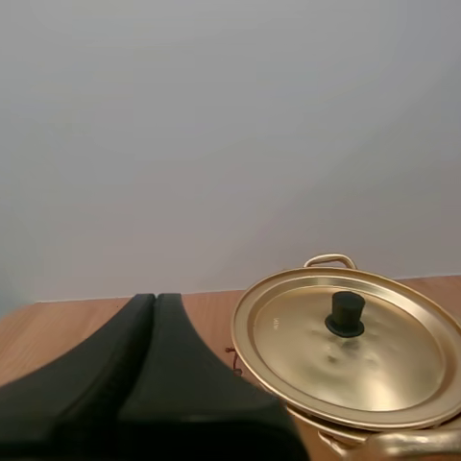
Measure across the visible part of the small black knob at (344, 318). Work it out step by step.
True size ~ 3.3 cm
Edge pixels: (344, 337), (346, 291)
Size in the image = sqrt((346 - 344)**2 + (337 - 291)**2) = 46 px
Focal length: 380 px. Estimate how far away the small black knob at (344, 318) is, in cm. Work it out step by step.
Depth = focal length * true size / size in the image = 380 * 3.3 / 46 = 27.3 cm
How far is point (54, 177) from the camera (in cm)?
46.7
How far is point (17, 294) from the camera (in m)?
0.549
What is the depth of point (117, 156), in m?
0.448
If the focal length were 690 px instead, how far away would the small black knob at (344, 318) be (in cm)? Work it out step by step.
Depth = focal length * true size / size in the image = 690 * 3.3 / 46 = 49.5 cm
